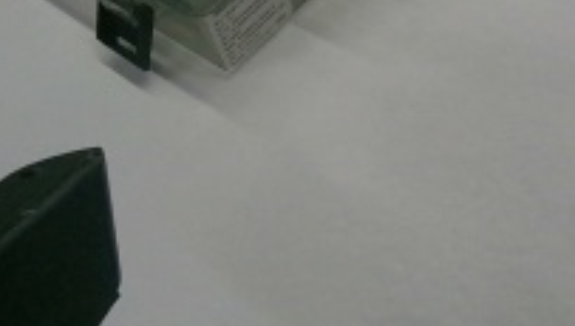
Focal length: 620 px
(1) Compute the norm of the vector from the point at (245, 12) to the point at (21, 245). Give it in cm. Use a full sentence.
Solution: A straight line from the point at (245, 12) to the point at (21, 245) would be 15.2 centimetres long.
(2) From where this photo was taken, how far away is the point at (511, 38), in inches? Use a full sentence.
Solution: The point at (511, 38) has a depth from the camera of 8.2 inches.
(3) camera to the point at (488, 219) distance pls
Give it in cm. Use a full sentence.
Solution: The distance from the camera to the point at (488, 219) is 17.8 centimetres.
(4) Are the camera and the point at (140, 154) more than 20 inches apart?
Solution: No.
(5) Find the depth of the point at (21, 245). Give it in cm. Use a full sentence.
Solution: Looking through the camera, the point at (21, 245) is about 7.2 centimetres away.
